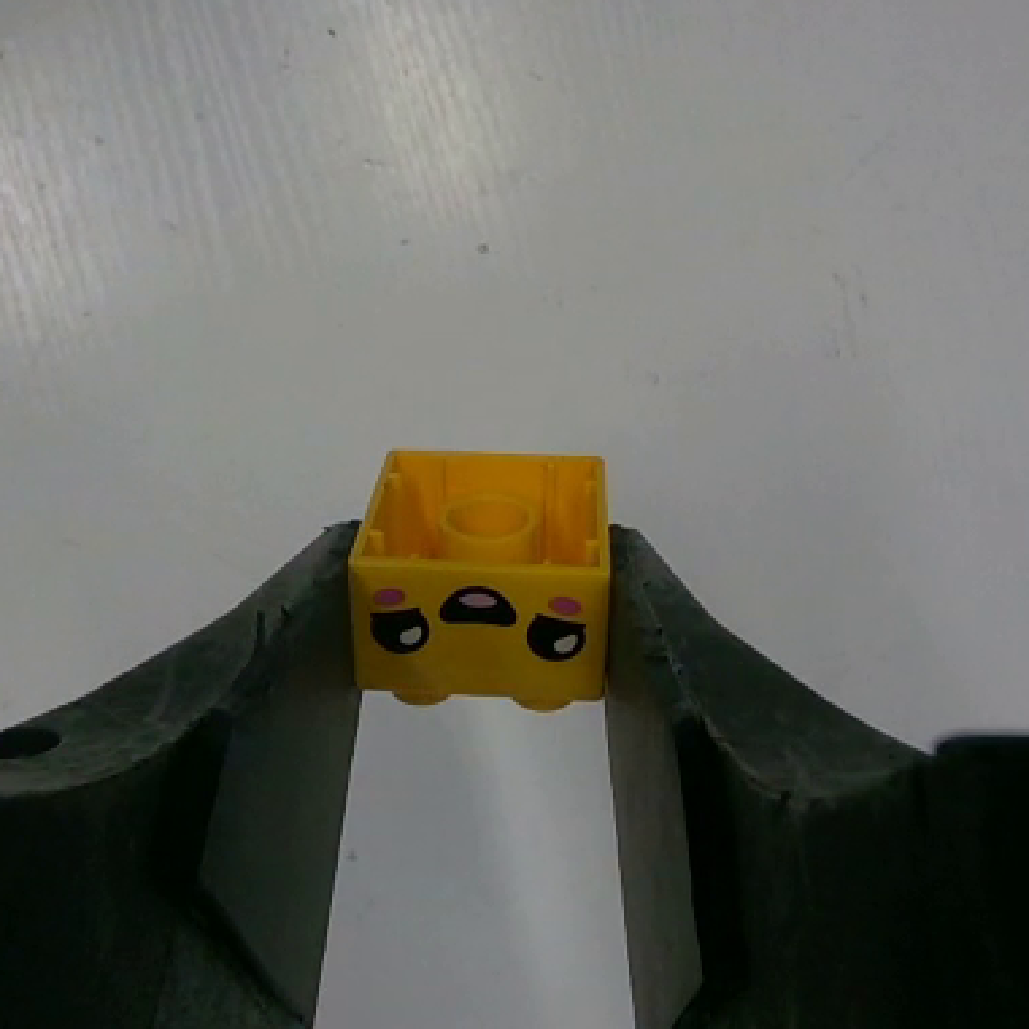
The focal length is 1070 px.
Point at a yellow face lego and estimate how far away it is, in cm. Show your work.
Pixel: (479, 565)
Opposite edges: (349, 576), (606, 584)
Size in the image = √((606 − 349)² + (584 − 576)²) = 257 px
Real size ≈ 3.1 cm
Distance = focal length × real size ÷ size in the image = 1070 × 3.1 ÷ 257 = 12.9 cm
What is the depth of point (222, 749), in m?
0.076
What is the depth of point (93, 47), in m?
0.289
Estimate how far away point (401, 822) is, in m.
0.318
